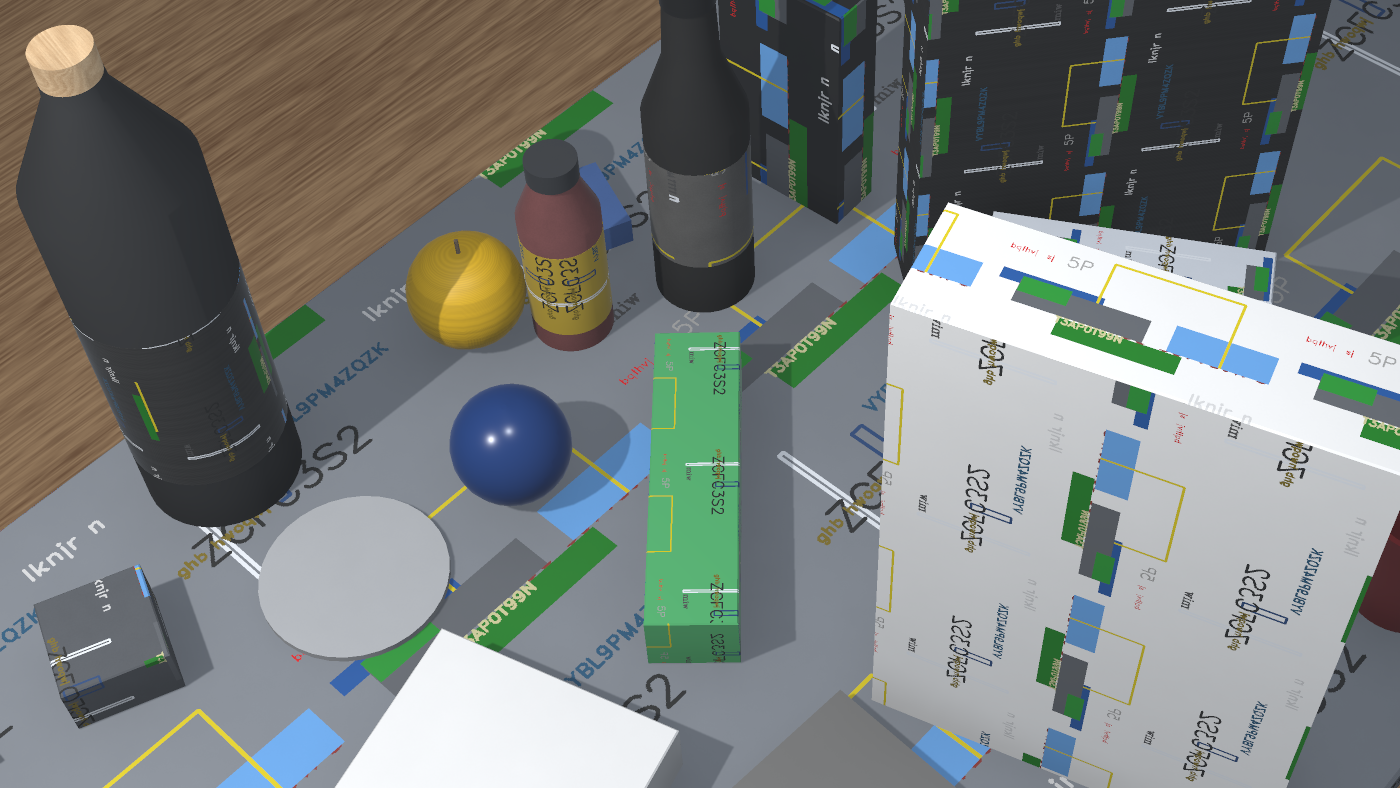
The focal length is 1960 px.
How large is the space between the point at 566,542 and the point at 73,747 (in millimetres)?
275

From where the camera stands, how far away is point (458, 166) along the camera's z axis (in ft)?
7.085

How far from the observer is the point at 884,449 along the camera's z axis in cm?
83.2

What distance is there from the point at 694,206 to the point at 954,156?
0.481 ft

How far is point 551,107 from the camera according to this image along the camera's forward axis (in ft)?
7.255

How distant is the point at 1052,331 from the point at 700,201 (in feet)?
1.249

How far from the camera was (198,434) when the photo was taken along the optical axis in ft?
3.352

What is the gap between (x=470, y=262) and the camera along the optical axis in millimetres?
1114

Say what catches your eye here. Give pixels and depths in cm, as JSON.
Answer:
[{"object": "bottle", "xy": [154, 288], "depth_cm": 93.6}, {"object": "coaster", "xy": [354, 578], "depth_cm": 105.6}]

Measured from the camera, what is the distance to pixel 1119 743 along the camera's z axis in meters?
0.920

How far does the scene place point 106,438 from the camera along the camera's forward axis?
1.945 metres

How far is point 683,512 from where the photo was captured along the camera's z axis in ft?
3.381

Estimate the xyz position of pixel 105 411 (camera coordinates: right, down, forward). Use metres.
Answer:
(-0.596, 0.018, 1.967)

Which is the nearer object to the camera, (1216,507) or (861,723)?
(1216,507)

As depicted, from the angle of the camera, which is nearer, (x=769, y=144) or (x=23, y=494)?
(x=769, y=144)

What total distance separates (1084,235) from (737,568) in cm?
26.9

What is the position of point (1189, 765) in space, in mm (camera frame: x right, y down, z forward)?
(226, 171, 906)

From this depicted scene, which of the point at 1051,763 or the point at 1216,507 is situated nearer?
the point at 1216,507
